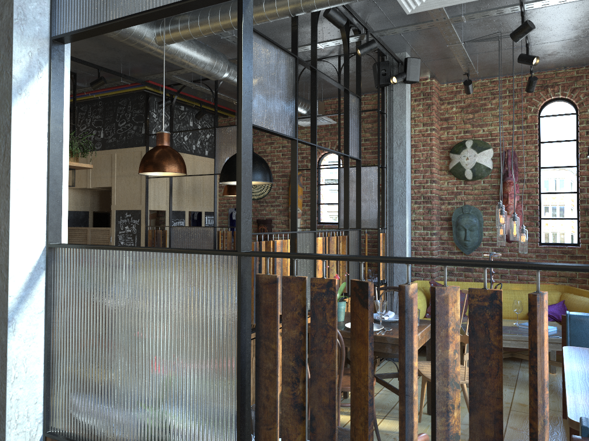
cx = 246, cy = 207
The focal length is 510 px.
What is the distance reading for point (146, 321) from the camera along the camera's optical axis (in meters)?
1.41

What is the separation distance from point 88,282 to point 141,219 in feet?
18.2

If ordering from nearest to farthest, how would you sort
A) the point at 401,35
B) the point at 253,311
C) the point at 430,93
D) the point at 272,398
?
the point at 272,398
the point at 253,311
the point at 401,35
the point at 430,93

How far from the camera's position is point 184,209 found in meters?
7.71

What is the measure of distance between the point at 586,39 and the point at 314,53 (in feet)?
10.2

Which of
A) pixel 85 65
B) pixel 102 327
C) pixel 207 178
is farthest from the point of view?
pixel 207 178

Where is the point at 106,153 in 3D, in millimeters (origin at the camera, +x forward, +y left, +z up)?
(7375, 2034, 785)

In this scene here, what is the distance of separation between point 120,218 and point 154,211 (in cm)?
51

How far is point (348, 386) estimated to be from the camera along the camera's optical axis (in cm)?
321

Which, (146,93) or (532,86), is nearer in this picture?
(532,86)

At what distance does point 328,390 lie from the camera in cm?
113

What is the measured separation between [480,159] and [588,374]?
3950 mm

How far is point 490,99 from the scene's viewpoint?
251 inches

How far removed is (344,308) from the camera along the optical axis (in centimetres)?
391

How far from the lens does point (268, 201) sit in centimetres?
798

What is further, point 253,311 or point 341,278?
point 341,278

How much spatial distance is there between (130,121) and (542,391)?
22.3ft

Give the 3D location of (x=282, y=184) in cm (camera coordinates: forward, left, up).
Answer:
(786, -56, 35)

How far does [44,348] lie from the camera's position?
161 centimetres

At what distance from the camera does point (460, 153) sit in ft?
21.1

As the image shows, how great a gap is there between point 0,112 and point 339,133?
438 centimetres

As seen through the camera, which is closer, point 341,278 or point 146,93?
point 341,278

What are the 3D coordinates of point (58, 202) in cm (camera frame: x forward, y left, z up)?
(164, 61, 1)
